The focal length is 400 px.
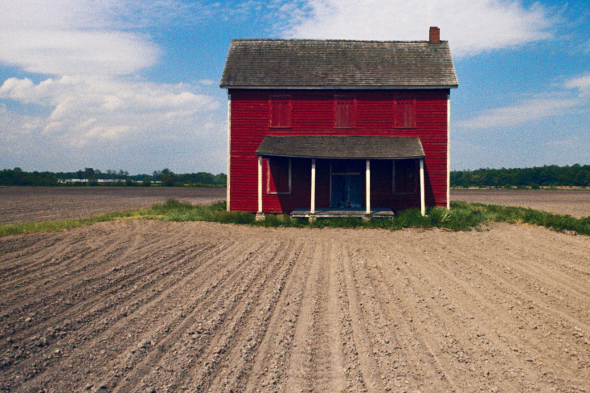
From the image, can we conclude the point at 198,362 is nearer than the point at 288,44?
Yes

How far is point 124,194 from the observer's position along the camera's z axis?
5185 centimetres

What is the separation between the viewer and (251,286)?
8.23 meters

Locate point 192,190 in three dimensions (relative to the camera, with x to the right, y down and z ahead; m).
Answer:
(-17.14, -1.26, 69.66)

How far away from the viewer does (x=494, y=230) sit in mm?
15731

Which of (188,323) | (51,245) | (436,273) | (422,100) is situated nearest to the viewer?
(188,323)

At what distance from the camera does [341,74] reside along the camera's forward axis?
20081mm

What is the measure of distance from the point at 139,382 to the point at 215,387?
2.85 feet

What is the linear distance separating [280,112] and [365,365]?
1661 centimetres

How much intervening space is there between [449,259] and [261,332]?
6489 mm

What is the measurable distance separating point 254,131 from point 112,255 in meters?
10.9

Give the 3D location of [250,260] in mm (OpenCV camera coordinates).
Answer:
(-1113, 1638, 10534)

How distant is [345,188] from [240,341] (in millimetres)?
14975

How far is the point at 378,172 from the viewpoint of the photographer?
778 inches

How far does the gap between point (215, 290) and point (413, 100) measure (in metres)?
15.2

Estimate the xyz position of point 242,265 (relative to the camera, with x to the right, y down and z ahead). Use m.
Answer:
(-1.25, 1.67, 10.00)

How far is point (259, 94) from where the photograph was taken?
20.3 m

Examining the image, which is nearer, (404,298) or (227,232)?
(404,298)

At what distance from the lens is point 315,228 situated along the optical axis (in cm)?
1673

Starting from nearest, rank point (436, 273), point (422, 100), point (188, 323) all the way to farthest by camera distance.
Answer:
point (188, 323) < point (436, 273) < point (422, 100)

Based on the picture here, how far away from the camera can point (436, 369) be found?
188 inches

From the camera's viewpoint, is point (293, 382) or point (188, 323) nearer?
point (293, 382)

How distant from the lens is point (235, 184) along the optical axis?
20282mm
